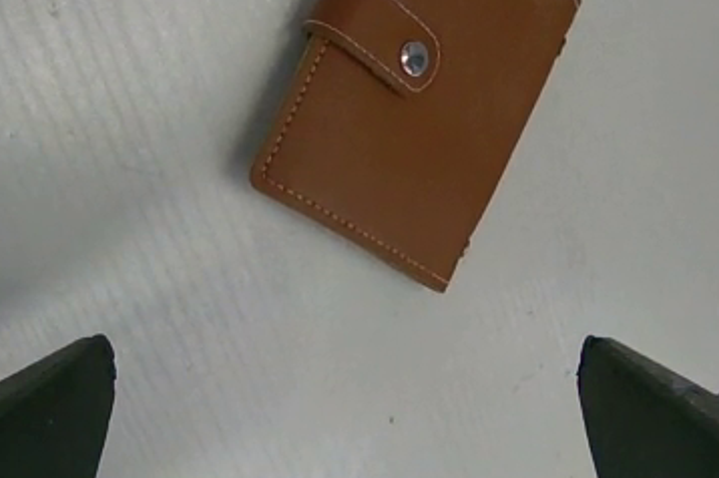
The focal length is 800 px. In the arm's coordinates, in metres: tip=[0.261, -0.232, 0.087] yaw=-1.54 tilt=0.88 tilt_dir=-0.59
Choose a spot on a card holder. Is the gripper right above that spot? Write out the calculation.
Card holder: pixel (438, 29)
Going straight down, the gripper lands at: (178, 285)
Gap right in the picture: about 0.072 m
Gap up in the picture: about 0.067 m
Picture right, in the arm's axes = (cos(yaw), sin(yaw)) = (cos(-1.54), sin(-1.54)) = (0.031, -1.000)
Picture up, in the arm's axes = (-sin(yaw), cos(yaw)) = (1.000, 0.031)
Move = gap right * picture right + gap up * picture up = 0.072 * (0.031, -1.000) + 0.067 * (1.000, 0.031) = (0.069, -0.070) m
Goal = tip + move = (0.261, -0.232) + (0.069, -0.070) = (0.330, -0.302) m
Distance to move = sqrt(0.069^2 + (-0.070)^2) = 0.098 m
Lined up (within 0.02 m)? 0.098 >= 0.02, so no
